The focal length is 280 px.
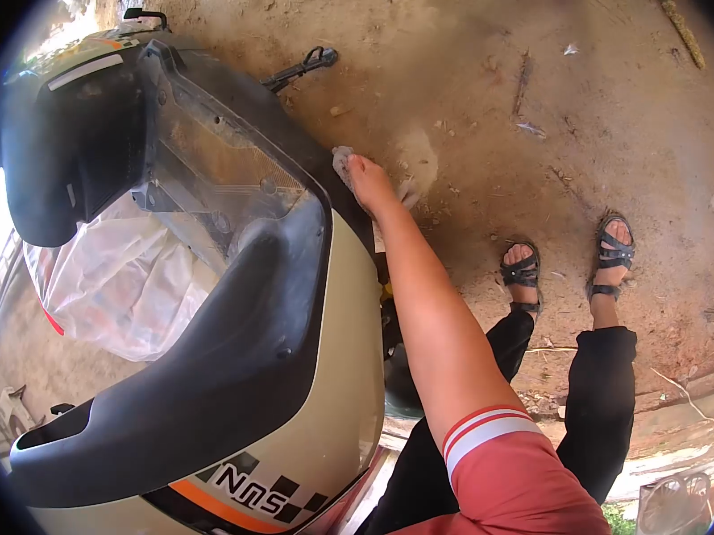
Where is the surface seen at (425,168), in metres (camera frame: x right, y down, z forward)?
(0.144, -0.212, 0.547)

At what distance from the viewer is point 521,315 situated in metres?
0.523

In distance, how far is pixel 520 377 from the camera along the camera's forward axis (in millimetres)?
846

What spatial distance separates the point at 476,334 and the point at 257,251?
32.6 centimetres

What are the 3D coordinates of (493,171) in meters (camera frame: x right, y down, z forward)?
(0.265, -0.191, 0.468)

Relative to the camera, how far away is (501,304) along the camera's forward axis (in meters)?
0.680

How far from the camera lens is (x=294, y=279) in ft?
1.111

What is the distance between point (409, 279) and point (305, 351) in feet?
0.446

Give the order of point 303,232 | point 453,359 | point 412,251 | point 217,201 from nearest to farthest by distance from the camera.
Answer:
point 453,359, point 412,251, point 303,232, point 217,201

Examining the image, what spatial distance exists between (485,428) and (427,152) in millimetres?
511

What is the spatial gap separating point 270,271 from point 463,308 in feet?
0.858

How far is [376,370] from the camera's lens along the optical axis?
33.6cm

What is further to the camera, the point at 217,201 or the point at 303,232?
the point at 217,201

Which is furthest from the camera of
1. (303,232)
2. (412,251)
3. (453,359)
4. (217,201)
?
(217,201)

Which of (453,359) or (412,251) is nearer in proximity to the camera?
(453,359)

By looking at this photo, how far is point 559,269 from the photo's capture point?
1.674 ft

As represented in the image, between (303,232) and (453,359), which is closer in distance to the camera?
(453,359)

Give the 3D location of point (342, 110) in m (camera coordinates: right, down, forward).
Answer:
(-0.038, -0.353, 0.543)

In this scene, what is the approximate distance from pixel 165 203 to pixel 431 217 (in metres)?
0.645

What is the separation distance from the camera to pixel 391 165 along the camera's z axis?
586 millimetres

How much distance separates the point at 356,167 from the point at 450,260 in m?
0.387

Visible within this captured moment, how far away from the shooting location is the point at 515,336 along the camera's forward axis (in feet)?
1.563

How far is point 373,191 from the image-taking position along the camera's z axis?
0.394m
